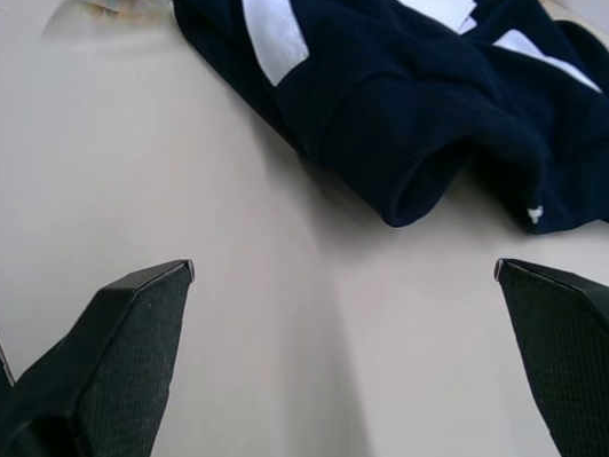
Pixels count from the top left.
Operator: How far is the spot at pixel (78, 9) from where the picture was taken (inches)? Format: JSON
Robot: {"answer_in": 9.4}
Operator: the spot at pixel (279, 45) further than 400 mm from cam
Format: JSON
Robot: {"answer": false}
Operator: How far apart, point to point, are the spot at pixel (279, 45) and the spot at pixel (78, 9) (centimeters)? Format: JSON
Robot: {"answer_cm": 11.7}
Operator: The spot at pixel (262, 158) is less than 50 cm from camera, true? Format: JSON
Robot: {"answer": true}
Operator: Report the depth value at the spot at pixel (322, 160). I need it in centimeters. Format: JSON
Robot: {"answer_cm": 19.2}
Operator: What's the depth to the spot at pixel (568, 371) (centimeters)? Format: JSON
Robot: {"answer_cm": 7.5}
